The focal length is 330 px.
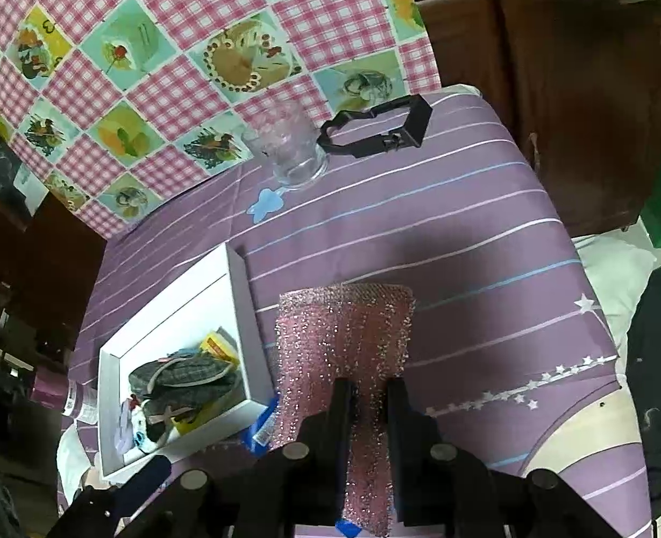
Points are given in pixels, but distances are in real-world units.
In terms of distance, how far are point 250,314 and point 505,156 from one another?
1.008 ft

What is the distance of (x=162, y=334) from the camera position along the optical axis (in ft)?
1.292

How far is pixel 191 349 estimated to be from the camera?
0.351 meters

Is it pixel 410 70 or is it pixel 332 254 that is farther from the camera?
pixel 410 70

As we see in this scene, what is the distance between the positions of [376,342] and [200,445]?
0.241 meters

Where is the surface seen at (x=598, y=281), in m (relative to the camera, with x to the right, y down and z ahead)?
(0.627, 0.011, 0.590)

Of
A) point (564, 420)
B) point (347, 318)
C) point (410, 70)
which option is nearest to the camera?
point (347, 318)

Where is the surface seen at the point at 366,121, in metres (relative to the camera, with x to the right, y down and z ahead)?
(0.047, -0.212, 0.440)

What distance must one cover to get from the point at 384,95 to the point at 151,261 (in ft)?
1.541

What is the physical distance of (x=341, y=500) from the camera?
0.205ft

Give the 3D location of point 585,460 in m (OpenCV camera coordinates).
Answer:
(0.161, 0.119, 0.136)

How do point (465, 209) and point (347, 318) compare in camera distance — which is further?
point (465, 209)

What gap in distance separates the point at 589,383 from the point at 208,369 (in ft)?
0.969

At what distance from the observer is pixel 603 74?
33.6cm

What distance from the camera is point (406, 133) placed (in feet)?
1.157

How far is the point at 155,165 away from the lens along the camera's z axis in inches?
20.36

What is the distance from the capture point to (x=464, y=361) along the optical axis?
0.215 m

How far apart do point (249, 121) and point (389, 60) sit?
0.228 meters

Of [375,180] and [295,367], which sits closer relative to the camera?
[295,367]

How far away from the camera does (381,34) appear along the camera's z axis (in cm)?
34.9

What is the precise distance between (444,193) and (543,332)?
16.6cm

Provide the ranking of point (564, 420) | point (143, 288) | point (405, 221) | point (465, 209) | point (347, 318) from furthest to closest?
point (143, 288) > point (405, 221) > point (465, 209) > point (564, 420) > point (347, 318)

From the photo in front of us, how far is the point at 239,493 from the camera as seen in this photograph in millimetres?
63
